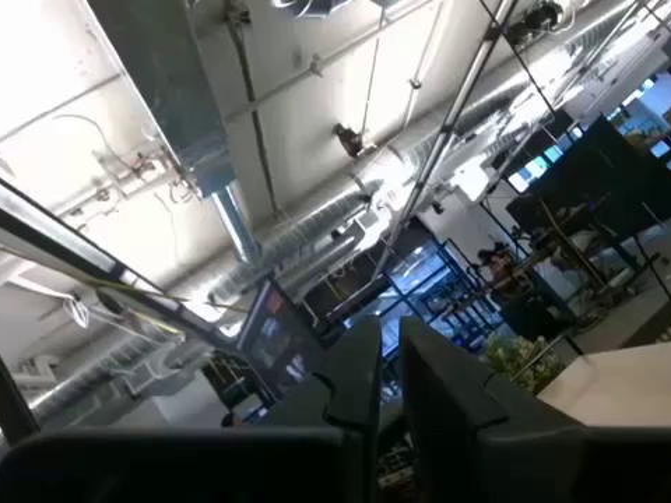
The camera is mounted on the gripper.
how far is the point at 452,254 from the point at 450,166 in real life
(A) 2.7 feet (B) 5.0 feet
(A)
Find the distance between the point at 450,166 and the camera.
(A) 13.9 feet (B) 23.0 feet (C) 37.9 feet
(A)
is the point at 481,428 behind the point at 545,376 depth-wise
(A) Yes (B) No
(B)
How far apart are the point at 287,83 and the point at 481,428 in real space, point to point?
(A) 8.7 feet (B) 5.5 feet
(A)
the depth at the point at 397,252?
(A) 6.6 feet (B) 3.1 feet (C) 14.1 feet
(C)
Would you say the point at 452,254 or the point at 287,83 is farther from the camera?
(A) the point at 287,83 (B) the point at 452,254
(B)
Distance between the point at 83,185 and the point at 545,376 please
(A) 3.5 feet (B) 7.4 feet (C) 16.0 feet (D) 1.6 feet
(B)
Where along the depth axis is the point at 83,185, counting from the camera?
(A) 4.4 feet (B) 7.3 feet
(B)
